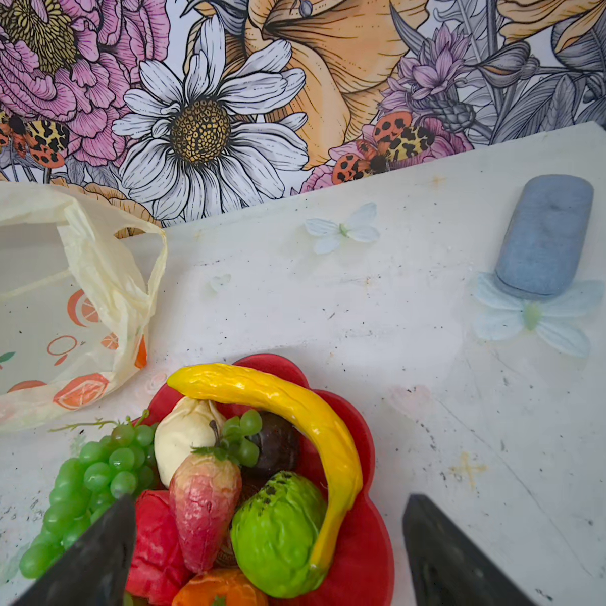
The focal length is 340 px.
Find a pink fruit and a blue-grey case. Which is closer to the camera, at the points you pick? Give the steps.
Pink fruit: at (204, 487), depth: about 22.4 cm
Blue-grey case: at (548, 225), depth: about 32.6 cm
Compare the depths: 22.4 < 32.6
Answer: pink fruit
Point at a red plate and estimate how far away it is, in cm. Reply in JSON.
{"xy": [359, 582], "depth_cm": 21.7}
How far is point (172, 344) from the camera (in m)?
0.447
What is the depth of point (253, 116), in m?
0.497
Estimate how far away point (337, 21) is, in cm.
41.4
